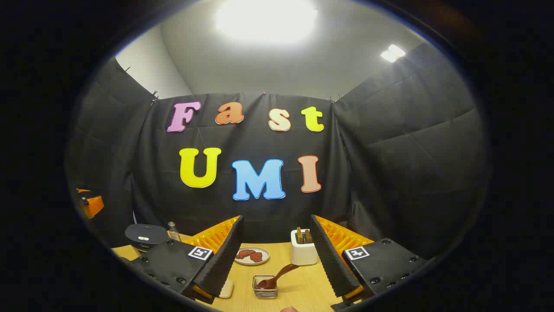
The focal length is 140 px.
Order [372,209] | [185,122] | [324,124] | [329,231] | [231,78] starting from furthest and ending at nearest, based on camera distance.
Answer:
[231,78] → [324,124] → [185,122] → [372,209] → [329,231]

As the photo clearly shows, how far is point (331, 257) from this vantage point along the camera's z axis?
0.067m

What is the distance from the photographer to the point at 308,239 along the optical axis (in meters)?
0.483

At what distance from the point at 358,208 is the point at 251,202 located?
794 mm

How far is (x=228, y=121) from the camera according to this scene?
1050 millimetres

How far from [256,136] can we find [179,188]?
747 millimetres

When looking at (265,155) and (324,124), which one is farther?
(324,124)

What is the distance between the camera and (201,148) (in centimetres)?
94.1

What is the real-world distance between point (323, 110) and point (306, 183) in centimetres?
84.7

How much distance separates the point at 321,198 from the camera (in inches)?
39.88

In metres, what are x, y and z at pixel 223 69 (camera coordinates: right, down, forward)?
(-1.072, -1.990, 2.031)

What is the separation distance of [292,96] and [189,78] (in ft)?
8.658

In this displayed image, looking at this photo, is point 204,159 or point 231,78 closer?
point 204,159

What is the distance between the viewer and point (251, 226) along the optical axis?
86.4 cm

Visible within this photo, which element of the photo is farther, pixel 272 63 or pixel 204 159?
pixel 272 63

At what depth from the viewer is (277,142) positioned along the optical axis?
3.540 ft

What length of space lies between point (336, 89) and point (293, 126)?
226.4 centimetres

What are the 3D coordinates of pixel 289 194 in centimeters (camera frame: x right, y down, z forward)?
(8.7, 29.6, 97.6)

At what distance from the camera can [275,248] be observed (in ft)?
2.171

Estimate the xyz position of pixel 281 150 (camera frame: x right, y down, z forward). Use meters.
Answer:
(0.029, -0.074, 1.065)

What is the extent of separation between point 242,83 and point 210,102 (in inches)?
76.09

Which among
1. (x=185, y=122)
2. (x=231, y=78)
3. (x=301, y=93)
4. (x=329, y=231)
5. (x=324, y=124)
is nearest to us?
(x=329, y=231)

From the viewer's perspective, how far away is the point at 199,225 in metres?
0.781
